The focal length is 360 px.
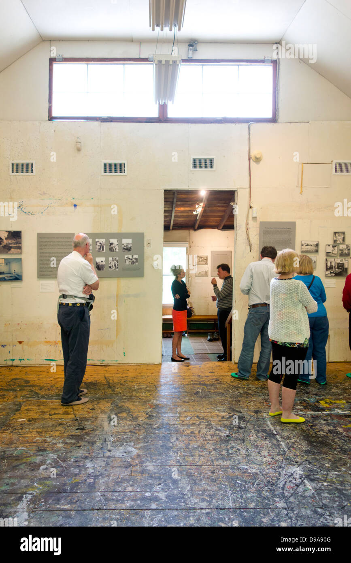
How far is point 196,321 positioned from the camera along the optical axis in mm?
10992

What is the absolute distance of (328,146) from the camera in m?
5.37

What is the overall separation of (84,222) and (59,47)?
2.67 m

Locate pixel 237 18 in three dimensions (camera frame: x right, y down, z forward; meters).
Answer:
(0.84, -3.58, 4.93)

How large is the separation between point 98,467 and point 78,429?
680mm

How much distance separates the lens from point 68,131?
17.3 ft

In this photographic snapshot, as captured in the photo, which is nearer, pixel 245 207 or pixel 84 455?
pixel 84 455

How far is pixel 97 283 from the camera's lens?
3.96 metres

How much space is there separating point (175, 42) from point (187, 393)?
5.09 meters

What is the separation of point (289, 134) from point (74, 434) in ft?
15.9

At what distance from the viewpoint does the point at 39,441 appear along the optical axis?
10.0ft

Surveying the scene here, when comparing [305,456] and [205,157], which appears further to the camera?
[205,157]

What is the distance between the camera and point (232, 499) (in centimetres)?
231

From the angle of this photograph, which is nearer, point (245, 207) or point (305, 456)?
point (305, 456)

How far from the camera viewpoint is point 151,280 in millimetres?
5363

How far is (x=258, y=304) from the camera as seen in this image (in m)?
4.63

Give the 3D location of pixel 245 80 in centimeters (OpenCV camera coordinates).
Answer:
(108, -306, 554)

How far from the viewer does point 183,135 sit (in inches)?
209

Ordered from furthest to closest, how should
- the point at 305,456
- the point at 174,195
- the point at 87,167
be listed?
the point at 174,195, the point at 87,167, the point at 305,456

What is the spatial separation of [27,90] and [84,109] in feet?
2.81

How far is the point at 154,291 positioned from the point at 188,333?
5995 millimetres

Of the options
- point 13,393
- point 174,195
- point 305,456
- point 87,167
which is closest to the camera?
point 305,456

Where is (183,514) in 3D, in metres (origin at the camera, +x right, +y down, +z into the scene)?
(0.05, 1.39, 2.18)
